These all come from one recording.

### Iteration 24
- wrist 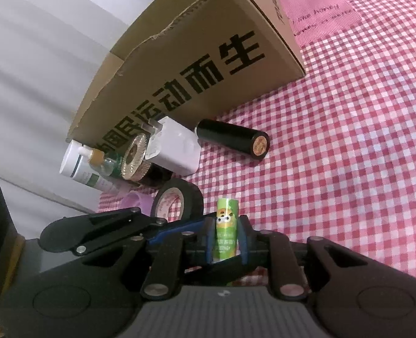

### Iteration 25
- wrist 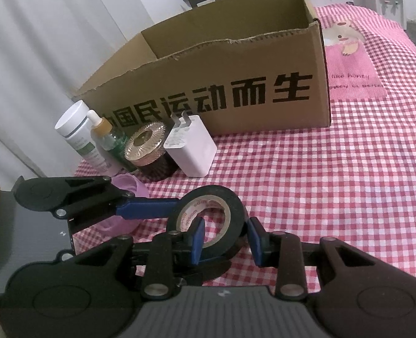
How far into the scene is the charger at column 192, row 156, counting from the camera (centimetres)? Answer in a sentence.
The charger at column 192, row 156 sits about 21.4 cm away.

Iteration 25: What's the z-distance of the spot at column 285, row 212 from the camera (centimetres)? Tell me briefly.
Approximately 17.4 cm.

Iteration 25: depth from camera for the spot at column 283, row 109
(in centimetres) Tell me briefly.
Somewhere near 20.2 cm.

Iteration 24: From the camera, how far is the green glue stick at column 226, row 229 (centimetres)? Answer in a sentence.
That's 13.5 cm.

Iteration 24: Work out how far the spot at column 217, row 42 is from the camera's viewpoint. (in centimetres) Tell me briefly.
Maybe 15.0 cm.

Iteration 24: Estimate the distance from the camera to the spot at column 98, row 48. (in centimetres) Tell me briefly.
125.9 cm from the camera.

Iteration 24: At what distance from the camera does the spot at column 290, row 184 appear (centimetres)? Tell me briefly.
15.2 cm.

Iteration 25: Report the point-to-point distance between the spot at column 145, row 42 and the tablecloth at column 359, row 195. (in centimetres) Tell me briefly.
Roughly 43.5 cm.

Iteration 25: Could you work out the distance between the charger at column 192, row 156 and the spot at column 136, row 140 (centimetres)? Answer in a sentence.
My estimate is 7.6 cm.

